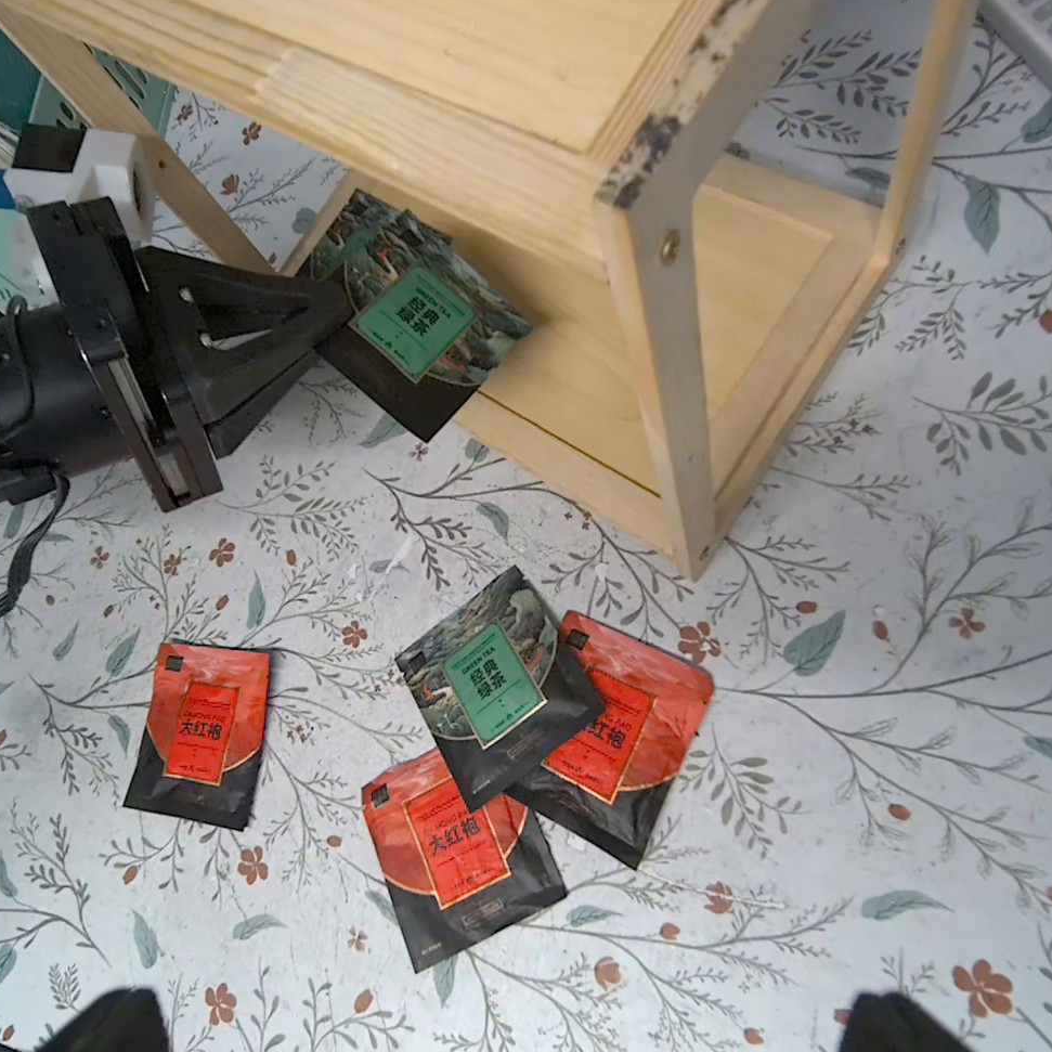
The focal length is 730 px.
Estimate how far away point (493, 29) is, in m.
0.176
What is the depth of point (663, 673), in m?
0.338
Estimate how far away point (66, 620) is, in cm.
46.1
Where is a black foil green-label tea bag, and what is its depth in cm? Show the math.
Pixel: (502, 692)
Endpoints: (447, 618), (543, 759)
Size in pixels = √((543 − 447)² + (759 − 618)²) = 171 px
Physical size ≈ 8.7 cm
Distance from the camera = focal length × physical size / size in pixels = 730 × 8.7 / 171 = 37.1 cm
